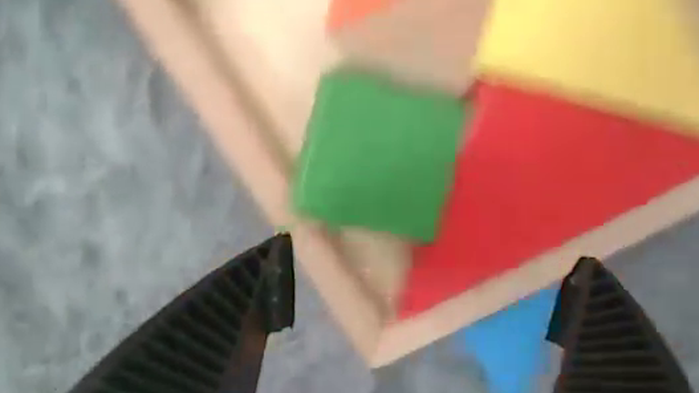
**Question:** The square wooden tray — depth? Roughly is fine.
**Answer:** 14 centimeters

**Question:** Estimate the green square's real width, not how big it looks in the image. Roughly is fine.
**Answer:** 4 centimeters

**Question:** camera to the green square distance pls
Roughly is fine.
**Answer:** 14 centimeters

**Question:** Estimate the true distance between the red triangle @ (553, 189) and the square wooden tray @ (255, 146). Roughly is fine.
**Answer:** 7 centimeters

